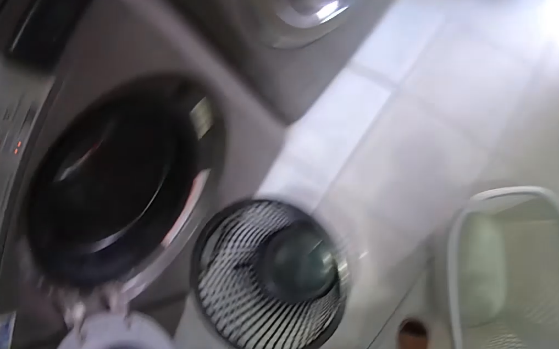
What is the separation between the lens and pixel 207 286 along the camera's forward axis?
82.4cm

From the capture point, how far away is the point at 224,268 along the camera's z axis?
0.913 metres

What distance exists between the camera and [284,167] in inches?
45.15

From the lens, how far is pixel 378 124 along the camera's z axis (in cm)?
109.1

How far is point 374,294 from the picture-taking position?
1042 mm

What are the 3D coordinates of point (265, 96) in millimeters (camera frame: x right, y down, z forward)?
(-44, -209, 902)

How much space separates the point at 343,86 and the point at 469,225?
62.4cm

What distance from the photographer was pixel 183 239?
0.878 meters

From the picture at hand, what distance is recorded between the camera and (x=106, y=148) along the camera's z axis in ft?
3.165

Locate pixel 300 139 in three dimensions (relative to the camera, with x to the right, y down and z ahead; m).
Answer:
(0.071, -0.120, 1.148)

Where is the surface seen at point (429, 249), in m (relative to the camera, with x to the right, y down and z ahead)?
(0.483, 0.240, 1.000)

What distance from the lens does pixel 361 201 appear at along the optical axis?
3.549 ft

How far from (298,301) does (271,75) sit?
0.701 m

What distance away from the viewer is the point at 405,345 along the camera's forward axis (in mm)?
933

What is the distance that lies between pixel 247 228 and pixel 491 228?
2.425ft
